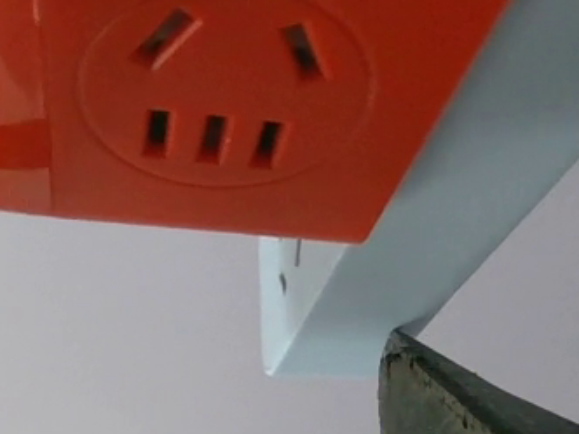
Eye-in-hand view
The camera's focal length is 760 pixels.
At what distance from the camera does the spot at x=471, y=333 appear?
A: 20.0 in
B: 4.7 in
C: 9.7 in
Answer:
A
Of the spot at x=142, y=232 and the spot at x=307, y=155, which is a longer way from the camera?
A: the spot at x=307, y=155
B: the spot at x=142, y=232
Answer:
B
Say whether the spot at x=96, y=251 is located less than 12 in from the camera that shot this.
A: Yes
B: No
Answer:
B
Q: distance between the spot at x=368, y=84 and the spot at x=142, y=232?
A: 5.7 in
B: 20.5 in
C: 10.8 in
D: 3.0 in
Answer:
B
